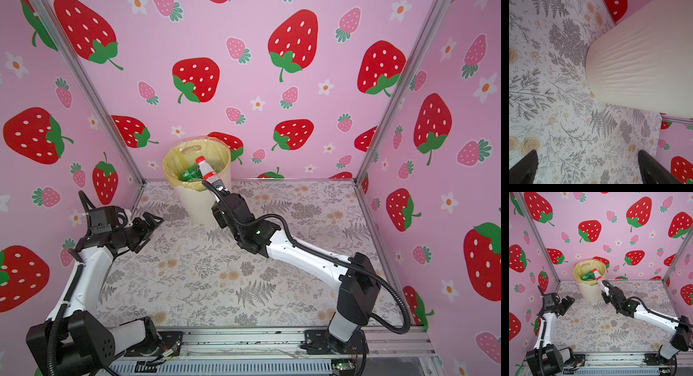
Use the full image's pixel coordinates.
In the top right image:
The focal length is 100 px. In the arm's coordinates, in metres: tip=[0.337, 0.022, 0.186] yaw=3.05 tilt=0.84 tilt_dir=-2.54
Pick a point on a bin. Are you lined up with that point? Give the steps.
Bin: pixel (653, 63)
Spot straight below the gripper: (535, 123)
Gap right in the image ≈ 0.127 m
Gap up in the image ≈ 0.103 m
Image right, in the arm's axes = (cos(yaw), sin(yaw)) = (cos(3.05), sin(3.05)) = (-0.996, 0.091)
Image up, in the arm's axes = (-sin(yaw), cos(yaw)) = (-0.091, -0.996)
Move = gap right × image right + gap up × image up = 0.127 × (-0.996, 0.091) + 0.103 × (-0.091, -0.996) = (-0.136, -0.091) m
New position = tip + move = (0.337, 0.022) + (-0.136, -0.091) = (0.201, -0.069) m
Distance to move = √((-0.136)² + (-0.091)²) = 0.164 m
Lined up (within 0.02 m)? 0.164 ≥ 0.02, so no
